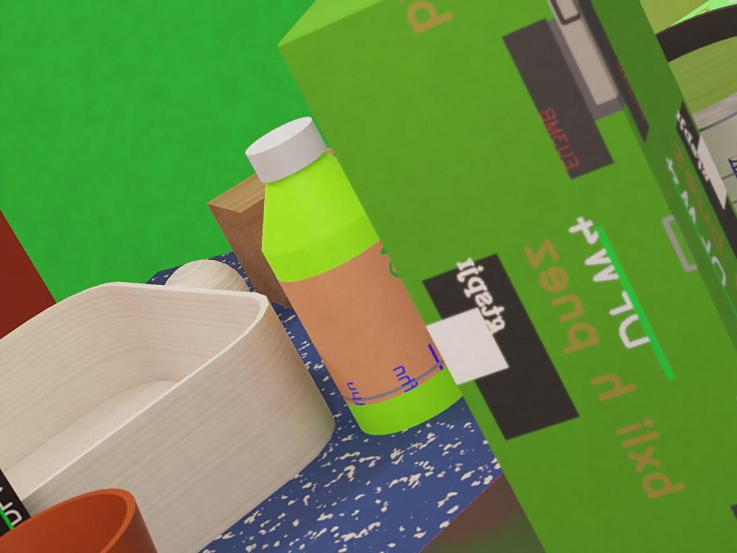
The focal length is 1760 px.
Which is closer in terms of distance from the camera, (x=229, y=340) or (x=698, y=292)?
(x=698, y=292)

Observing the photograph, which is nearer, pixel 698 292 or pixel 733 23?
pixel 698 292

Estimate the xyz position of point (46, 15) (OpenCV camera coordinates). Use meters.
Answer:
(-0.754, -0.611, 4.112)

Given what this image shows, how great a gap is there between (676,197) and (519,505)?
187mm

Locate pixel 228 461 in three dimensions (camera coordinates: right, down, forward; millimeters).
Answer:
(-57, 75, 715)

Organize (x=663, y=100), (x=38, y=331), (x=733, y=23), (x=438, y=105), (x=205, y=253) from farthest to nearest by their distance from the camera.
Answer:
(x=205, y=253) > (x=38, y=331) > (x=733, y=23) > (x=663, y=100) > (x=438, y=105)

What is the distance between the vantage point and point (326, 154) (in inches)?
27.82

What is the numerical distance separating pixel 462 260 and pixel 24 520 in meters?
0.248

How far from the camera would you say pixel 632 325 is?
44.2 cm

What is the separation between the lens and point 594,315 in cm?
44.3

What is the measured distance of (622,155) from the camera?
1.387ft

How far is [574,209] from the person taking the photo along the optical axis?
17.00 inches

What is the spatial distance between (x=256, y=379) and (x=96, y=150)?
3539 mm

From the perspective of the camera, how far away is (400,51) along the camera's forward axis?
425 mm

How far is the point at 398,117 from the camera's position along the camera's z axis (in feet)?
1.418

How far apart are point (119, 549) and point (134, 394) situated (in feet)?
1.251

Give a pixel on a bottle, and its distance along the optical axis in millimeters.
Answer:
[346,285], 697 millimeters

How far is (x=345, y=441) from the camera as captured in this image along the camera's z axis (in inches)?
29.03
